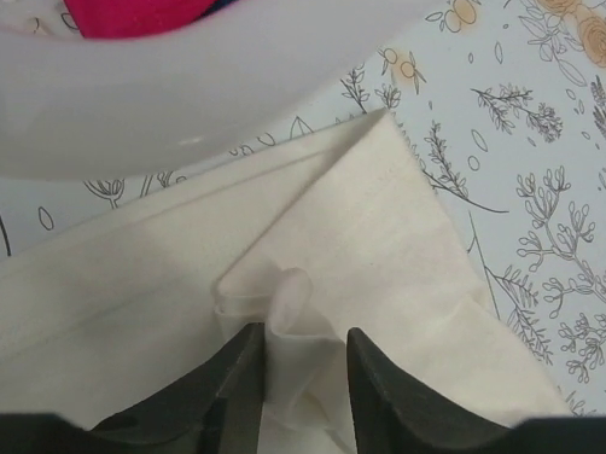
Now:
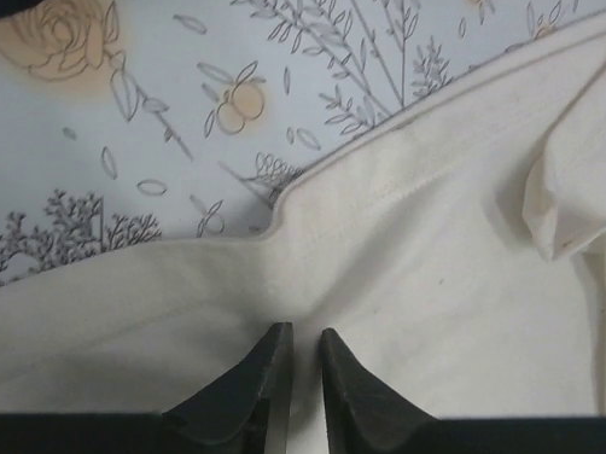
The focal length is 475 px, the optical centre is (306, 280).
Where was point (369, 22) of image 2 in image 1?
out of view
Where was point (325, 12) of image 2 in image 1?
out of view
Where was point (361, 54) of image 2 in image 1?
out of view
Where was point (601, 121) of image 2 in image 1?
hidden
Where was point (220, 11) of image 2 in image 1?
out of view
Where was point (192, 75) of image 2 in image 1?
out of view
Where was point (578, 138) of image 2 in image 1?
hidden
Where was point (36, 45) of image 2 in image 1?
out of view
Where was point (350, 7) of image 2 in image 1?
out of view
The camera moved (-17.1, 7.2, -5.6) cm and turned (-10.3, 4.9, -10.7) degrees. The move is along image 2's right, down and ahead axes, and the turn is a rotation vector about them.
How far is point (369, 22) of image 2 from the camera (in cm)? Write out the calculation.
Same point in image 1: out of view, so can't triangulate
Depth by eye ≈ 14.9 cm
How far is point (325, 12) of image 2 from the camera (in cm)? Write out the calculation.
Same point in image 1: out of view, so can't triangulate
Depth by eye ≈ 14.2 cm
